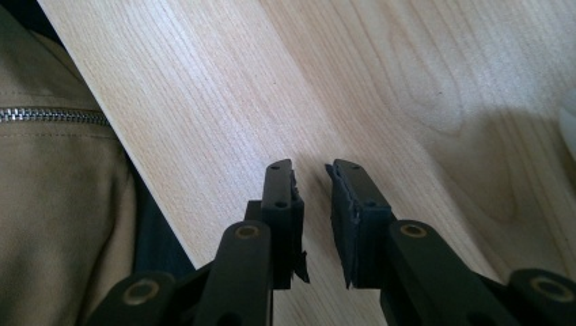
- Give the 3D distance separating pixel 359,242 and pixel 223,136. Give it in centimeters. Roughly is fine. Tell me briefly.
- 7 cm or so.
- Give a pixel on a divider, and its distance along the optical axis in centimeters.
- I don't see any divider in this image.
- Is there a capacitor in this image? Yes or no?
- No.
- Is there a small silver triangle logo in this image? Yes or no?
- No.
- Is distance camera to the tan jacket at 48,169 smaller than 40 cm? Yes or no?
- Yes.
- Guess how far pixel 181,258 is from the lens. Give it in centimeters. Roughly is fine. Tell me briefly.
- 20 cm or so.
